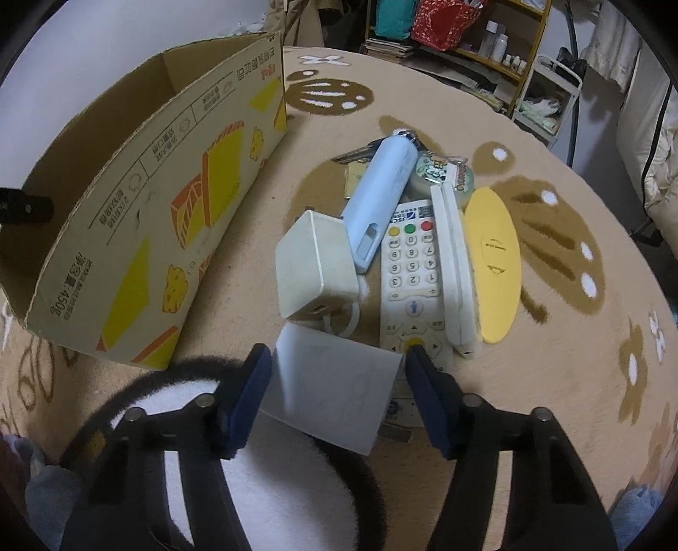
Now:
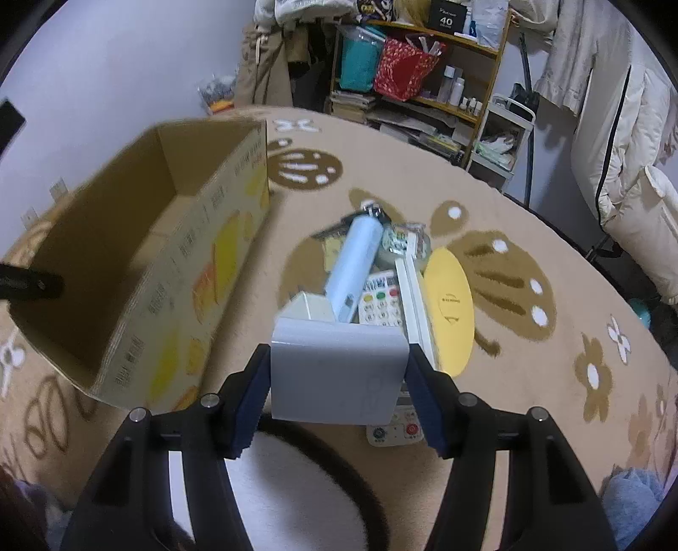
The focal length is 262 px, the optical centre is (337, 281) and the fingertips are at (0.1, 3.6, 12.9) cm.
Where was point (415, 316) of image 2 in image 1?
[453, 256]
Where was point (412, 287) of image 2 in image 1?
[451, 219]
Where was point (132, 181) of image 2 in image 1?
[133, 108]
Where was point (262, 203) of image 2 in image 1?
[276, 123]
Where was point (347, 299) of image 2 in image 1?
[369, 228]
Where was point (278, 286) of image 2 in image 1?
[286, 212]
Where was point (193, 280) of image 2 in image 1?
[172, 193]
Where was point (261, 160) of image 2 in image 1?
[274, 73]
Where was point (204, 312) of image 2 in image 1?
[190, 235]
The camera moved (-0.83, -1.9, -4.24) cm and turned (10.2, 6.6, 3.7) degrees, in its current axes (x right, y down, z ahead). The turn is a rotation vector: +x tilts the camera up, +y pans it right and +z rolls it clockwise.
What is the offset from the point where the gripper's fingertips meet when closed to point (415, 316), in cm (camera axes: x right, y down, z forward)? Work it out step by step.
Match in image 1: (453, 256)
Lens distortion: too large to triangulate
Estimated depth ~ 17.8 cm
Right of the camera ~ 5.5 cm
Down from the camera ~ 2.5 cm
From the fingertips = (right, down, depth) - fingertips = (5.5, 2.5, 17.8) - (0.1, 3.6, 12.9) = (5.4, -1.1, 4.9) cm
Is that point where the fingertips would close? no
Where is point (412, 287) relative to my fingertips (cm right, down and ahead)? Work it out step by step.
Match in image 1: (451, 219)
Lens distortion: too large to triangulate
Estimated depth ~ 19.0 cm
Right of the camera ~ 5.6 cm
Down from the camera ~ 0.4 cm
From the fingertips = (right, down, depth) - fingertips = (5.6, 0.4, 19.0) - (0.1, 3.6, 12.9) = (5.5, -3.2, 6.1) cm
Is that point where the fingertips would close? no
